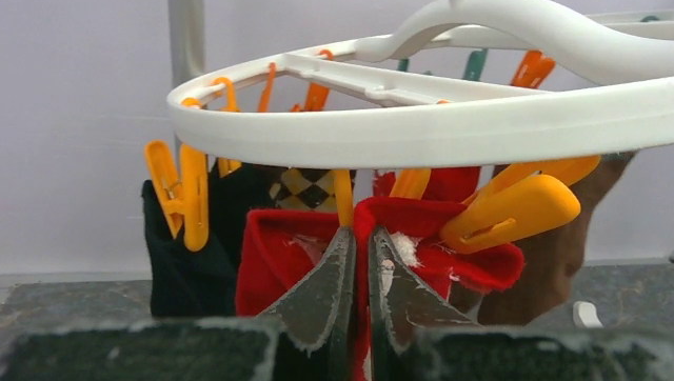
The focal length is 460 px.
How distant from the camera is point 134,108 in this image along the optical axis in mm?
556

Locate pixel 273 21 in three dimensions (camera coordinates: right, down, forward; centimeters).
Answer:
(-7.1, -19.2, 51.7)

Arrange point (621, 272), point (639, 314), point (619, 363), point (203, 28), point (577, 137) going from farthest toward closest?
point (621, 272)
point (639, 314)
point (203, 28)
point (577, 137)
point (619, 363)

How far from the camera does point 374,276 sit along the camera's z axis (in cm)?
10.1

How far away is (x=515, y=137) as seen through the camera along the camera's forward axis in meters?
0.108

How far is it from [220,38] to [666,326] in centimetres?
78.2

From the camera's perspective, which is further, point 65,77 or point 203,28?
point 65,77

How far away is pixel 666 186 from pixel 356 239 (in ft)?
2.737

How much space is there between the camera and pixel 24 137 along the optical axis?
0.559 metres

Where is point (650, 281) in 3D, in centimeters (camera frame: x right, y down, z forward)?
(56.2, 16.4, 77.5)

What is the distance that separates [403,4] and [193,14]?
0.324 m

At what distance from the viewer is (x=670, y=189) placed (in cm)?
75.1

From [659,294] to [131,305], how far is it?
2.768ft

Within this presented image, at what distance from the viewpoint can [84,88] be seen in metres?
0.536

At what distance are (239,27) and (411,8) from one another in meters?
0.200

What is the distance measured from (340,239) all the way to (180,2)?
0.200 m

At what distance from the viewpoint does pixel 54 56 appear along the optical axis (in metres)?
0.513

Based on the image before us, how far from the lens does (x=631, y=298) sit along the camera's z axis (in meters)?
0.735

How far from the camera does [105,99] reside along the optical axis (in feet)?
1.789

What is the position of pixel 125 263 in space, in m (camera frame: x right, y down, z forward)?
(-0.302, 0.105, 0.677)

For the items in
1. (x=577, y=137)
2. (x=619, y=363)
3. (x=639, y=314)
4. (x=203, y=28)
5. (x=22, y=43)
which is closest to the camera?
(x=619, y=363)

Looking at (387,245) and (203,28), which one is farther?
(203,28)

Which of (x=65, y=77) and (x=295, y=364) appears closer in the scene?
(x=295, y=364)
